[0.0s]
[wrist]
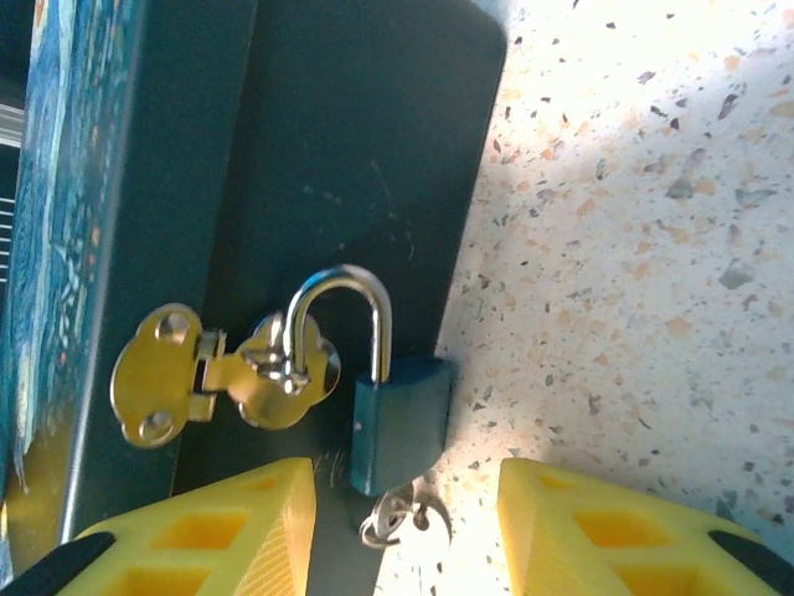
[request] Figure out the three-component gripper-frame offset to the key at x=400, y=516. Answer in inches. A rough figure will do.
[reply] Left 0 inches, then down 1 inch, then forward 1 inch.
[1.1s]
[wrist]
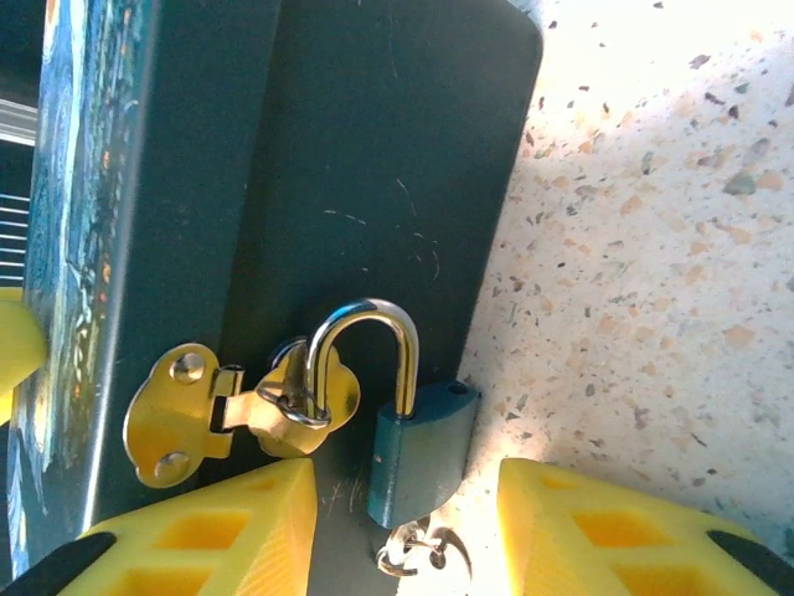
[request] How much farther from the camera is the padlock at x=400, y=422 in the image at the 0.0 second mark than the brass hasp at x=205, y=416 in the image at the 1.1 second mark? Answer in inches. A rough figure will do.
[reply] 1 inch.
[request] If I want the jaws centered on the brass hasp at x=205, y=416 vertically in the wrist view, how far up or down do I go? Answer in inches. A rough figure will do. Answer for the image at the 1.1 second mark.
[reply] Up 1 inch.
